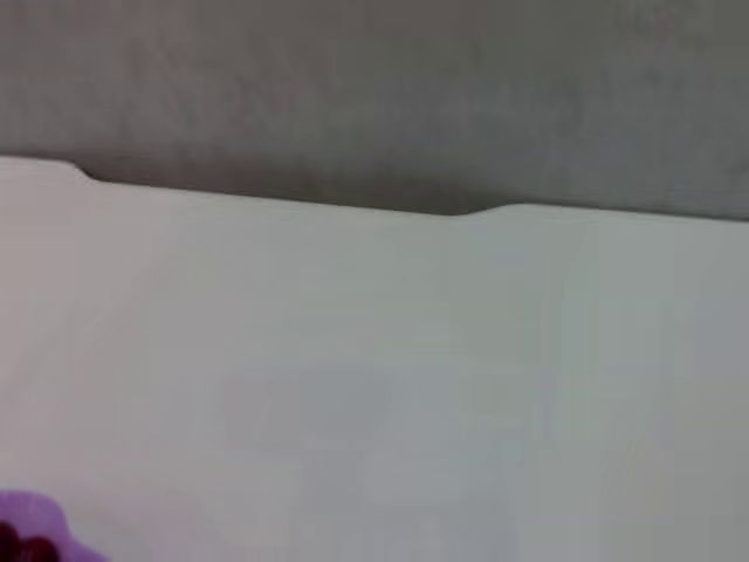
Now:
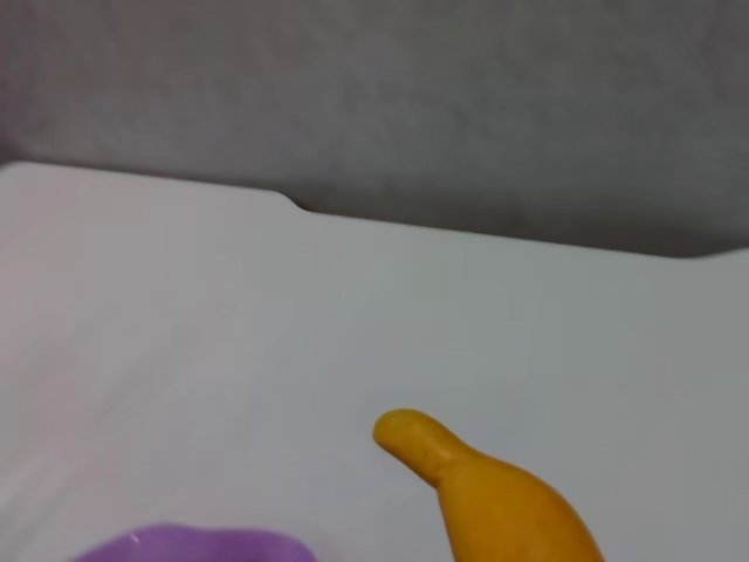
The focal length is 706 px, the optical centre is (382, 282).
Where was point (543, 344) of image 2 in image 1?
[318, 298]
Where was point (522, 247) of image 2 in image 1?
[305, 208]
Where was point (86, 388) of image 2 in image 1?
out of view
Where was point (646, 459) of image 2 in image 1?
[400, 394]
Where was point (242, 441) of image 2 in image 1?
[1, 413]
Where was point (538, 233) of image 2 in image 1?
[325, 195]
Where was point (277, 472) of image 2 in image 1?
[38, 440]
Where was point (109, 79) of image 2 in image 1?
out of view
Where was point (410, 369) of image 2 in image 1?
[186, 329]
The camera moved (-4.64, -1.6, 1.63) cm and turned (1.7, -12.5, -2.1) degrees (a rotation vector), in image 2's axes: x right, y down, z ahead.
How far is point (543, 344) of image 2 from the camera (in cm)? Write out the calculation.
Match in image 1: (318, 298)
Lens distortion: small
With the camera's turn undone = (318, 298) rotated by (-1.7, 12.5, 2.1) degrees = (472, 320)
Parallax in x = 472 - 543 = -71 px
Pixels from centre = 472 - 382 = 90 px
Depth = (focal length * move right - pixels from centre * move ahead) / parallax = (706 * (-4.64) - 90 * 1.63) / (-71) = (-3275.84 - 146.7) / (-71) = -3422.54 / (-71) = 48.2 cm
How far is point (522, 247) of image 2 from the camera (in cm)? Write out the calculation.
Match in image 1: (305, 208)
Lens distortion: small
With the camera's turn undone = (305, 208) rotated by (-1.7, 12.5, 2.1) degrees = (462, 229)
Parallax in x = 462 - 522 = -60 px
Pixels from centre = 462 - 382 = 80 px
Depth = (focal length * move right - pixels from centre * move ahead) / parallax = (706 * (-4.64) - 80 * 1.63) / (-60) = (-3275.84 - 130.4) / (-60) = -3406.24 / (-60) = 56.8 cm
